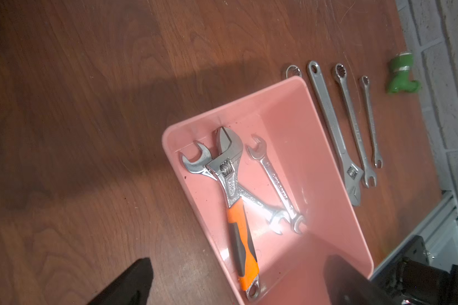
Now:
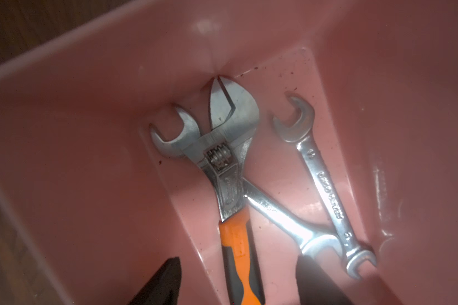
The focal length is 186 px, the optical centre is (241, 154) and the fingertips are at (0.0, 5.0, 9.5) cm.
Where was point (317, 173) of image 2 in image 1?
[271, 175]
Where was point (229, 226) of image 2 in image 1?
[234, 209]
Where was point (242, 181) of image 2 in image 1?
[237, 182]
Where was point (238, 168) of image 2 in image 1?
[234, 174]
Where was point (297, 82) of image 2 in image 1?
[255, 129]
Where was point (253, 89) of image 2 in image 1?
[237, 132]
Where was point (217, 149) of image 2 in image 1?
[224, 164]
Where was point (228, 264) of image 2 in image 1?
[235, 234]
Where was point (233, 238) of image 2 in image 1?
[237, 217]
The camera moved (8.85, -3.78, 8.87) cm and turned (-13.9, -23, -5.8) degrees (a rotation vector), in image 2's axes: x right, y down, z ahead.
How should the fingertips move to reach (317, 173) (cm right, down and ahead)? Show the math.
Match in image 1: (271, 175)
Lens distortion: small
Without the rotation = (271, 175) rotated by (13.9, 23, 5.8) degrees = (358, 136)
Shift in x = 358 - 317 = 41 px
Pixels from centre = 358 - 241 = 117 px
Depth = (focal length * move right - pixels from centre * move ahead) / shift = (186 * 8.85 - 117 * 8.87) / 41 = (1646.1 - 1037.79) / 41 = 608.31 / 41 = 14.8 cm
Right of the camera = (x - centre x) * depth / focal length = (317 - 241) * 14.8 / 186 = 6.0 cm
Down from the camera = (y - centre y) * depth / focal length = (173 - 154) * 14.8 / 186 = 1.5 cm
From the fingertips = (right, down, depth) - fingertips = (6.0, 1.5, 14.8) - (0.0, 5.0, 9.5) = (6.0, -3.5, 5.3) cm
If I closed now, would that point be between the fingertips? no
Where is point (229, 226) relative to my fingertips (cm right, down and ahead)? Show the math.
Match in image 1: (234, 209)
Lens distortion: small
Without the rotation = (234, 209) rotated by (13.9, 23, 5.8) degrees = (307, 167)
Shift in x = 307 - 229 = 78 px
Pixels from centre = 307 - 241 = 66 px
Depth = (focal length * move right - pixels from centre * move ahead) / shift = (186 * 8.85 - 66 * 8.87) / 78 = (1646.1 - 585.42) / 78 = 1060.68 / 78 = 13.6 cm
Right of the camera ~ -0.9 cm
Down from the camera ~ 4.9 cm
From the fingertips = (right, down, depth) - fingertips = (-0.9, 4.9, 13.6) - (0.0, 5.0, 9.5) = (-0.9, -0.1, 4.1) cm
If I closed now, would that point be between the fingertips? no
